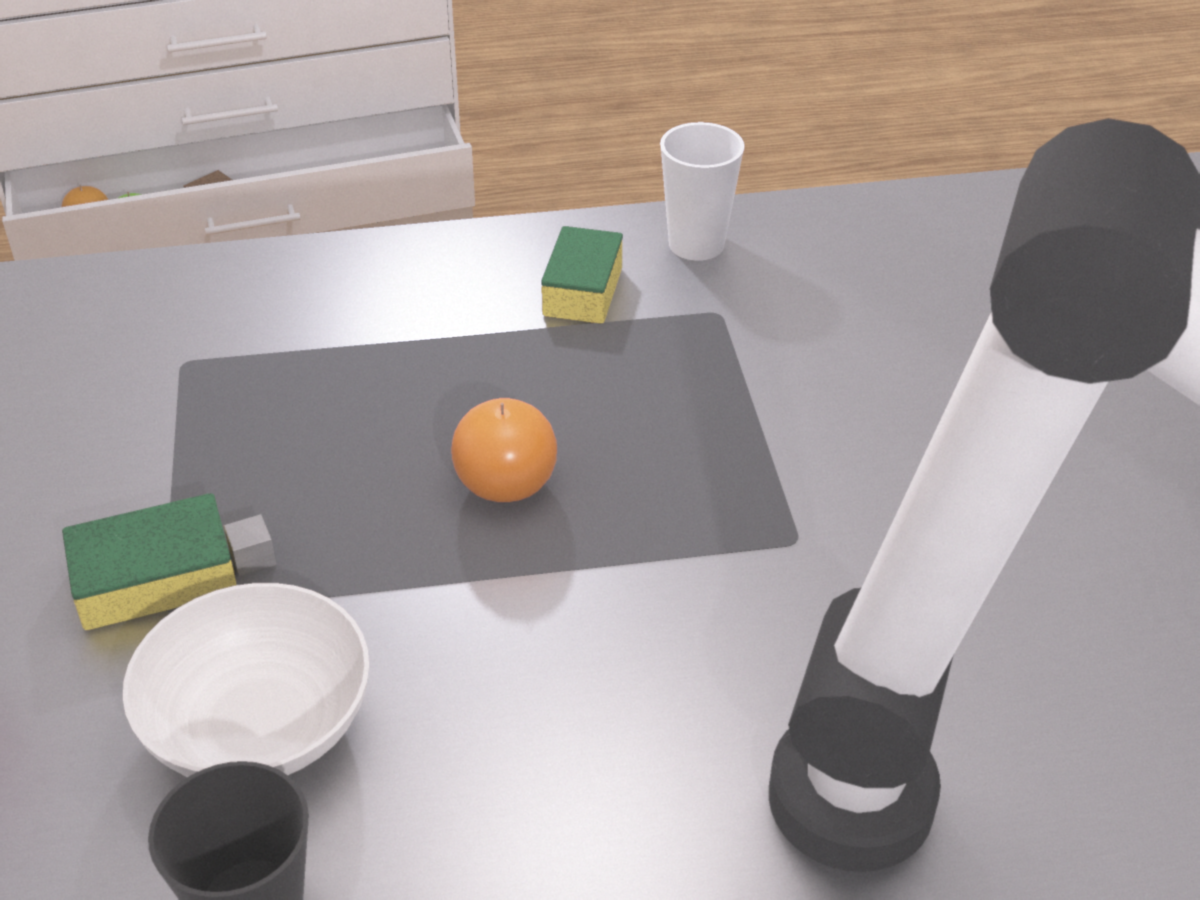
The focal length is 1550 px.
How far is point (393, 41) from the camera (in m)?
2.347
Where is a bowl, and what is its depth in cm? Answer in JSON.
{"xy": [247, 679], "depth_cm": 106.4}
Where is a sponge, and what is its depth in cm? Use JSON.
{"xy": [582, 274], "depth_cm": 134.7}
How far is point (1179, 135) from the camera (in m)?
2.847
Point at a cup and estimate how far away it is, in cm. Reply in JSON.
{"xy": [232, 834], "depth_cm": 94.5}
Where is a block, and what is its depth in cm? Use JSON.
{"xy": [250, 545], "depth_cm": 112.3}
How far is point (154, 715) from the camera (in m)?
1.018
